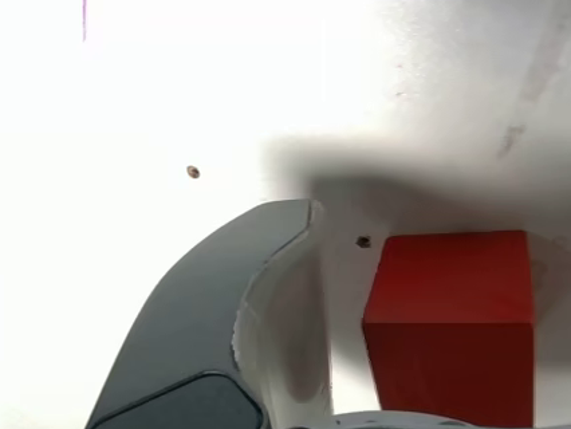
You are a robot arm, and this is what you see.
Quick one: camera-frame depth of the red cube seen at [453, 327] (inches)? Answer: 4.5 inches
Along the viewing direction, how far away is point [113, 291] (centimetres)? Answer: 21.1 centimetres
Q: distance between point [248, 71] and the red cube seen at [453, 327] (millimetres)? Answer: 86 millimetres
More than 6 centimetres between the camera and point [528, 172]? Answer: Yes
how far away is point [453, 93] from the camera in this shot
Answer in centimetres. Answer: 13.2 centimetres
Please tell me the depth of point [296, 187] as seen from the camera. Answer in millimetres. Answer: 160 millimetres
